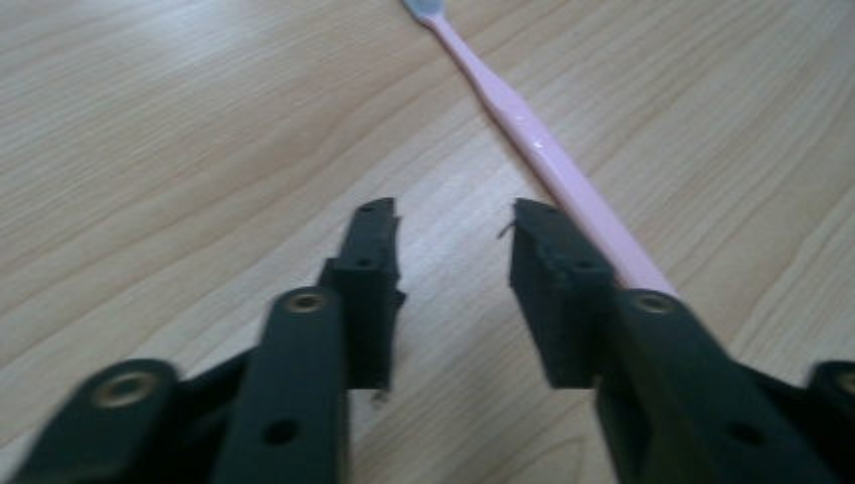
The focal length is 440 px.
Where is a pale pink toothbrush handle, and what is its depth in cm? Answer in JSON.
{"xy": [640, 275], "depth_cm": 13.8}
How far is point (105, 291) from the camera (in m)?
0.128
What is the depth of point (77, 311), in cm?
12.5
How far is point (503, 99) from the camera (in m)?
0.164
